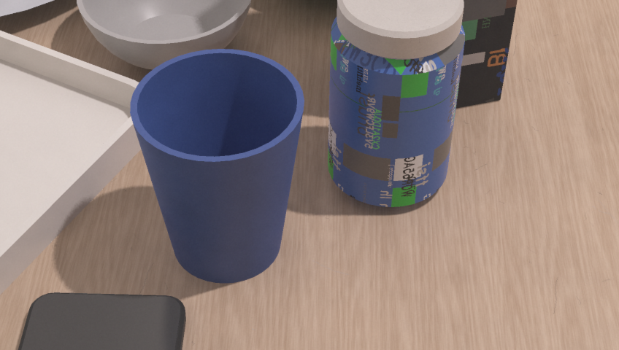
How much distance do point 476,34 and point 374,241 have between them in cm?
12.4

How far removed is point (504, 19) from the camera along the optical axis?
21.64 inches

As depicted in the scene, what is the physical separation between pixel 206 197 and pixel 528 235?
6.57 inches

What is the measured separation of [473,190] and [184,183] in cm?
16.7

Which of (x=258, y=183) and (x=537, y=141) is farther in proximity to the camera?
(x=537, y=141)

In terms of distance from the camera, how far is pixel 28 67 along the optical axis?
0.60 m

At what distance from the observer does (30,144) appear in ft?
1.83

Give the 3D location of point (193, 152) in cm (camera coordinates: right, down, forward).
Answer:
(-5.4, -1.0, 50.3)

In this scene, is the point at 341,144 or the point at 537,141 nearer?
the point at 341,144

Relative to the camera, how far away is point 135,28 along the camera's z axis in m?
0.63

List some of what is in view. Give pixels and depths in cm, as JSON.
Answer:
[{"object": "bowl", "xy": [162, 27], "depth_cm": 63.0}, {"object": "cup", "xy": [220, 192], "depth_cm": 44.2}]

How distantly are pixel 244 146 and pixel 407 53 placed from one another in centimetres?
9.4

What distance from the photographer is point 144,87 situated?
0.46m

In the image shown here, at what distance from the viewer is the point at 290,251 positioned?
0.51m

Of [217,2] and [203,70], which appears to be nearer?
[203,70]

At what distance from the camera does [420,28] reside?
17.97 inches

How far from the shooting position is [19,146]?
557 millimetres

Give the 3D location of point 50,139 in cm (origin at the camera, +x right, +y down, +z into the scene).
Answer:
(-13.6, -1.9, 56.1)
